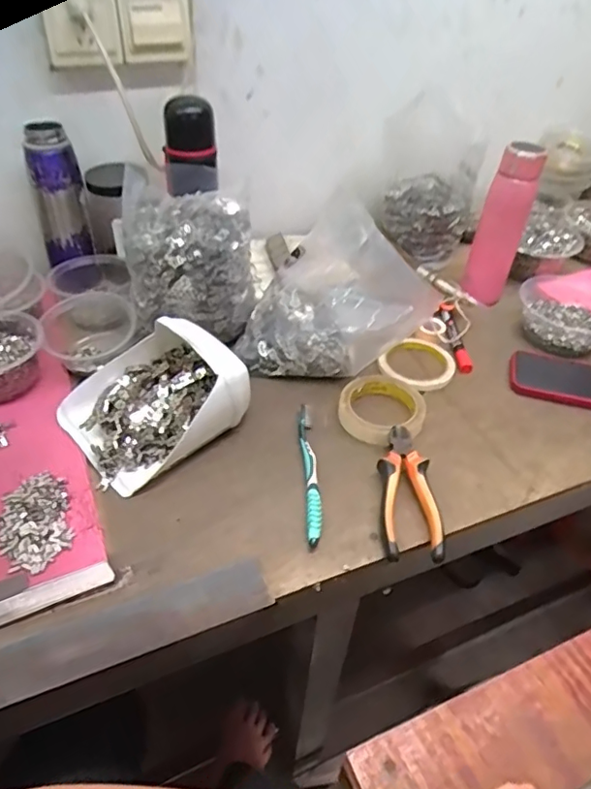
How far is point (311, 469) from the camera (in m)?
0.578
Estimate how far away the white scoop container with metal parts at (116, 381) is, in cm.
60.3
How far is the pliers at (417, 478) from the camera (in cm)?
56.2
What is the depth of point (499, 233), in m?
0.744
